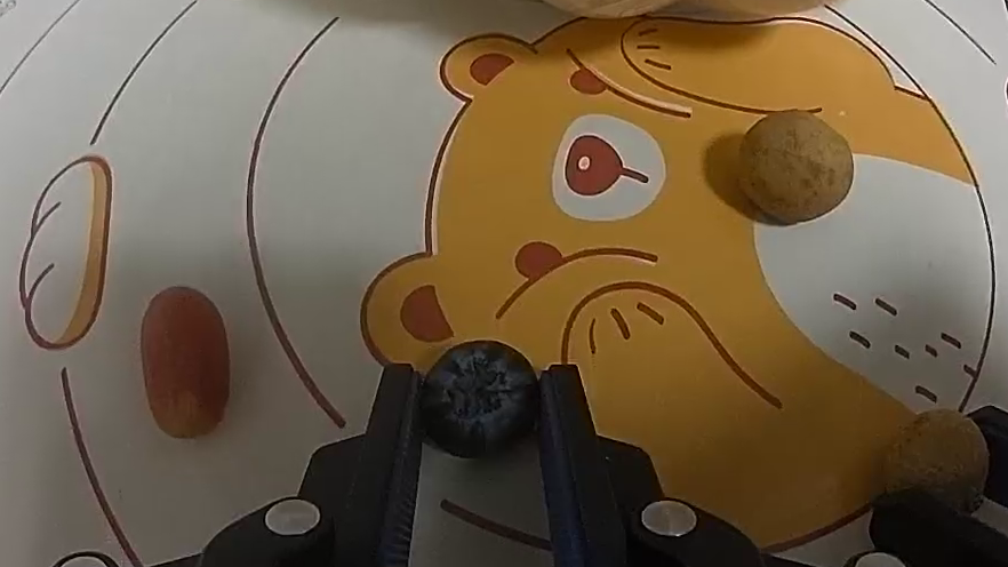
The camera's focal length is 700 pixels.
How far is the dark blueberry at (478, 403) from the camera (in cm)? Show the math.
True span ≈ 2.0 cm
Endpoints: (478, 341), (478, 456)
Span in pixels = 456 - 341 = 115 px
Depth = focal length * true span / span in pixels = 700 * 2.0 / 115 = 12.2 cm
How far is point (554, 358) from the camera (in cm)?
13.7
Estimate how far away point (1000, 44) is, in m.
0.206
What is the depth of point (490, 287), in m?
0.146
